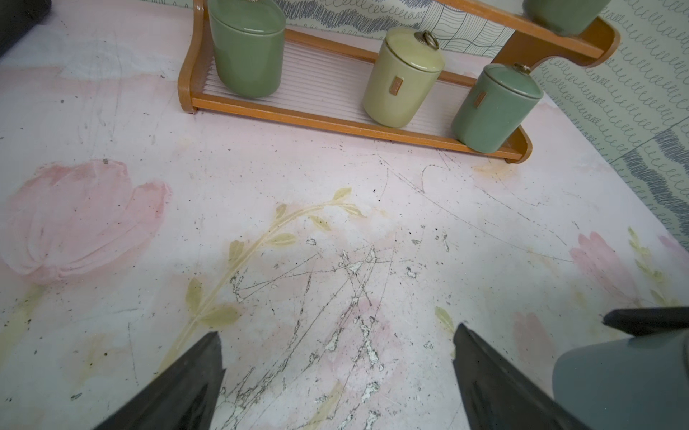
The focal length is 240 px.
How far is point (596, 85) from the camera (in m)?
0.58
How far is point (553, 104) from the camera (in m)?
0.59
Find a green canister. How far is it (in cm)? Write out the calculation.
Pixel: (503, 96)
Edge pixels: (472, 87), (519, 124)
Apparent size = √((519 − 472)² + (124 − 87)²) = 60 px
Real size ≈ 7.6 cm
Distance from the camera = focal length × real size ÷ apparent size = 240 × 7.6 ÷ 60 = 30.4 cm
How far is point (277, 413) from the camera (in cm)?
17.5
